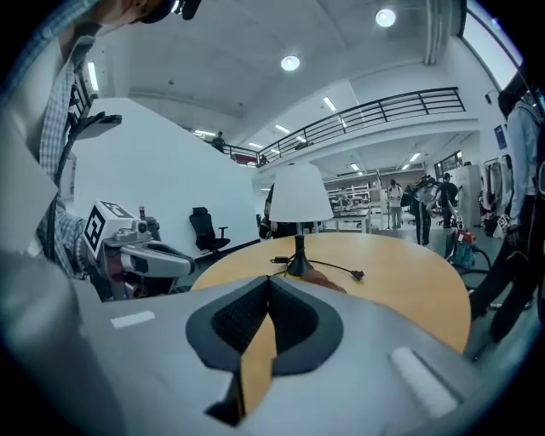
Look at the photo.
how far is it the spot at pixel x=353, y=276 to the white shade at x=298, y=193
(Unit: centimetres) around 29.4 centimetres
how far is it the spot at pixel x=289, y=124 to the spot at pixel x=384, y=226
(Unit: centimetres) around 584.9 centimetres
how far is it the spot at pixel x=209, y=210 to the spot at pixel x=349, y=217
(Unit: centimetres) around 246.7 centimetres
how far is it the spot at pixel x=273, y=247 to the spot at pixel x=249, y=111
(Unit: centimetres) around 608.4 centimetres
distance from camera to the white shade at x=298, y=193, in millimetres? around 341 millimetres
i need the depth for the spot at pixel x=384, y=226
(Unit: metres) around 3.046 metres
